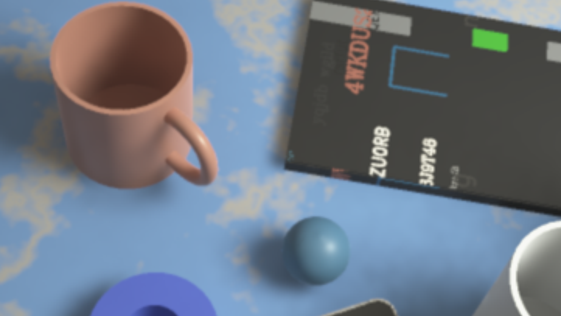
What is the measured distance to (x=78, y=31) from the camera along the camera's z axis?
0.562 meters

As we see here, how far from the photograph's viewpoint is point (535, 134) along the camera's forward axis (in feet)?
2.052

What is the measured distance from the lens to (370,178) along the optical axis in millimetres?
601

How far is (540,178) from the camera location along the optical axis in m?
0.608

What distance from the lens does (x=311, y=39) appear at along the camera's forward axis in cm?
65.0
